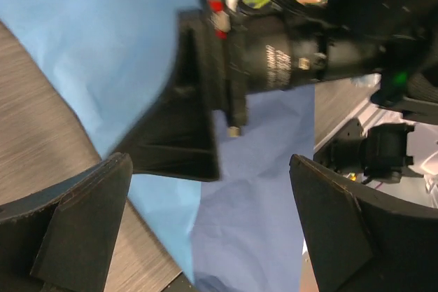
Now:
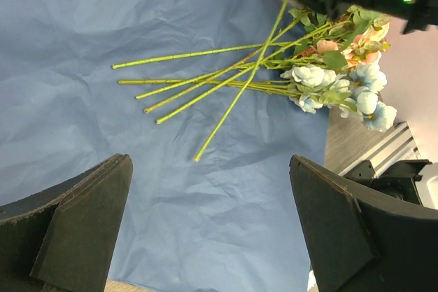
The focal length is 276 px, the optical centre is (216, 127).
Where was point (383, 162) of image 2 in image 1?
[369, 119]
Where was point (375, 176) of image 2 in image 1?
[363, 133]
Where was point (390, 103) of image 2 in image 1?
hidden
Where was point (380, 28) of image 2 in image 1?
out of view
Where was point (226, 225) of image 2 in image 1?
[212, 208]
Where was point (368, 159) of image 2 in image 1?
[356, 116]
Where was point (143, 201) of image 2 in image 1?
hidden
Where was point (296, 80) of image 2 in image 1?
hidden
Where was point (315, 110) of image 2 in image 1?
hidden
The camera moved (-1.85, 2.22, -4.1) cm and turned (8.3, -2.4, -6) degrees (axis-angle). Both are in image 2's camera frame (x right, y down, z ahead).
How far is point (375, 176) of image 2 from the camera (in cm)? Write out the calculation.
Match in image 1: (363, 133)
Lens distortion: small
With the camera's turn undone = (363, 133) rotated by (-8.3, 2.4, 6) degrees = (377, 191)
Shift in y = 191 - 176 = 15 px
Pixels from centre = 191 - 127 = 64 px
Depth = (focal length × move down - pixels from centre × move ahead) / shift = (276 × 2.22 - 64 × (-4.1)) / 15 = (612.72 - (-262.4)) / 15 = 875.12 / 15 = 58.3 cm
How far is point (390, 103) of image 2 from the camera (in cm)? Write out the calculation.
Match in image 1: hidden, so can't triangulate
Depth ≈ 70.7 cm
